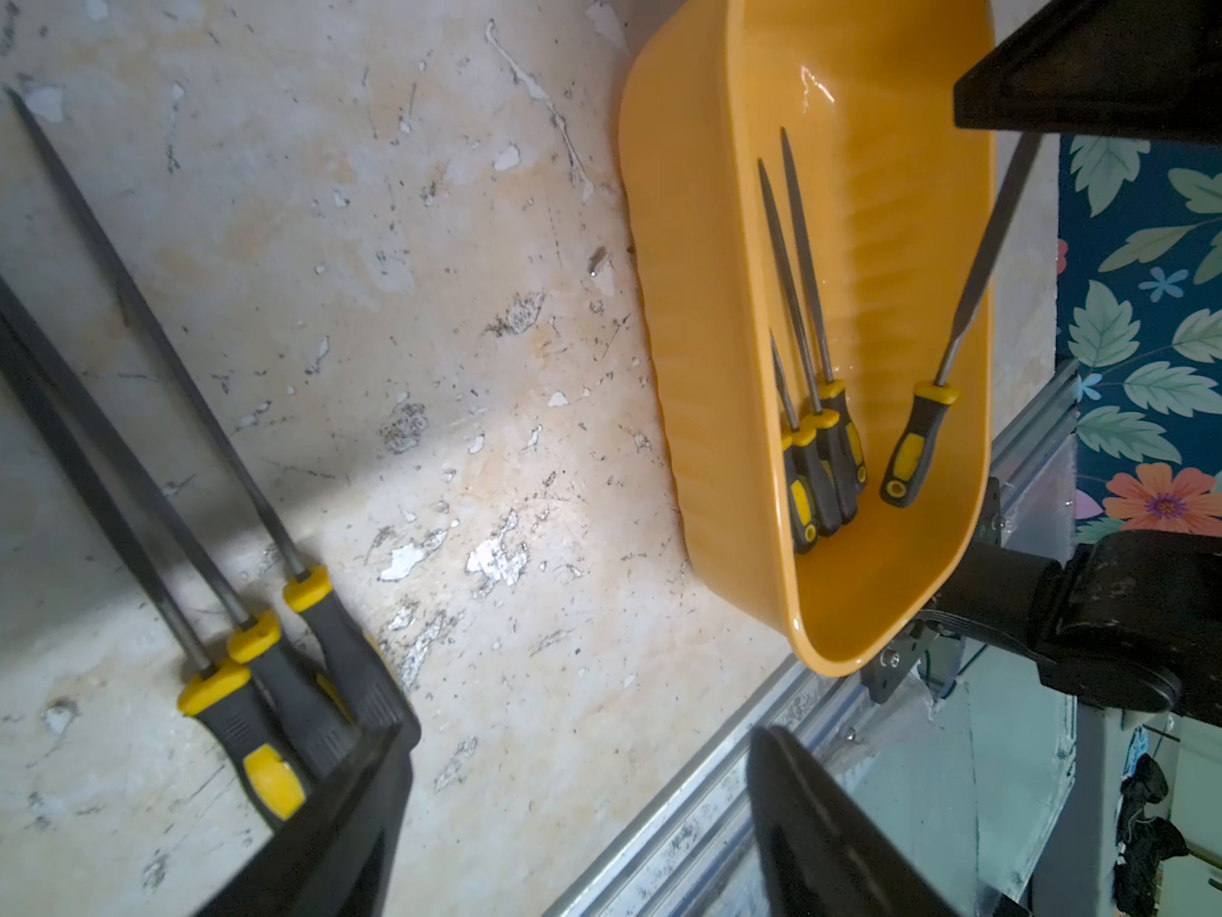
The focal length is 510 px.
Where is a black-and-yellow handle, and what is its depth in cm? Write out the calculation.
Position in the image: (913, 450)
Edge pixels: (891, 504), (938, 387)
Apparent size = sqrt((938 - 891)**2 + (504 - 387)**2) = 126 px
True size ~ 5.8 cm
Depth = focal length * true size / apparent size = 510 * 5.8 / 126 = 23.5 cm
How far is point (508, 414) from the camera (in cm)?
18.2
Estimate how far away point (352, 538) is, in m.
0.16
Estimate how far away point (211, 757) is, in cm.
14.4
